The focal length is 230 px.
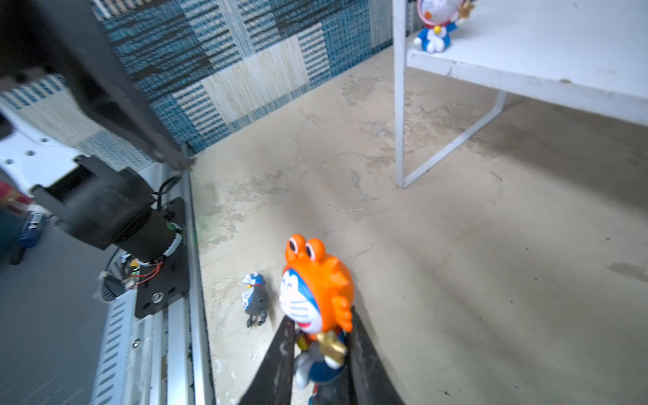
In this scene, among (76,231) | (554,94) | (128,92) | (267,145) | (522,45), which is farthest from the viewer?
(267,145)

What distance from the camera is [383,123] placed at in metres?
0.415

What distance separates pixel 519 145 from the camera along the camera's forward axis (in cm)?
30.4

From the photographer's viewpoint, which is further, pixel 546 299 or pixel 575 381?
pixel 546 299

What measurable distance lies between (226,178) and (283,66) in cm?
33.2

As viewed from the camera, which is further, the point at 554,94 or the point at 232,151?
the point at 232,151

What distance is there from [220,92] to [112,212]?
1.313 feet

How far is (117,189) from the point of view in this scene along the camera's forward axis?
26.4 cm

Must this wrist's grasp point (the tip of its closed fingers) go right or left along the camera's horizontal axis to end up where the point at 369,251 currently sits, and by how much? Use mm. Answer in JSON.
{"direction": "right", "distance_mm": 58}

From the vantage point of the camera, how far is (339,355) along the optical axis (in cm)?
7.5

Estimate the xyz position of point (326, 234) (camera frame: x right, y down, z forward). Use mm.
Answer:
(7, 43, 301)

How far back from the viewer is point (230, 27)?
0.499m

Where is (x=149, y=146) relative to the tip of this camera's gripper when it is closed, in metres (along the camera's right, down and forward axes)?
(-0.079, -0.074, 0.013)

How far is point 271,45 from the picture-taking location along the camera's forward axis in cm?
55.2

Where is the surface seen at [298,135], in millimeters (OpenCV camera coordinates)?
(-46, -122, 466)

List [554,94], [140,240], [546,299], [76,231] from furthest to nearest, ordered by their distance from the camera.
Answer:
[140,240] → [76,231] → [546,299] → [554,94]

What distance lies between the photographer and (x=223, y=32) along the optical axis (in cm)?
50.0

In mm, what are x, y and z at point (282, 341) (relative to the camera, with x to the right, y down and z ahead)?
(-13, 45, 76)

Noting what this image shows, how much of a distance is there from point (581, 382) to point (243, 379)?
0.275m

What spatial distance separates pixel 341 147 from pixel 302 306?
0.352 m

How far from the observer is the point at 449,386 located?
0.182m

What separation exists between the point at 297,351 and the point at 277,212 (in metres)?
0.268

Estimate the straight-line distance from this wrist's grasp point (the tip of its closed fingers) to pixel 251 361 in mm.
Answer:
186

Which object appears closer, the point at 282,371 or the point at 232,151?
the point at 282,371

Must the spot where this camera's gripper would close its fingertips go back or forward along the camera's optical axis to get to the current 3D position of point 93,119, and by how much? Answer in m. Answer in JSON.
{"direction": "forward", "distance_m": 0.025}

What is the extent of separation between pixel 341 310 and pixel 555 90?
15.7 cm

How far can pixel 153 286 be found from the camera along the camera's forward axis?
317mm
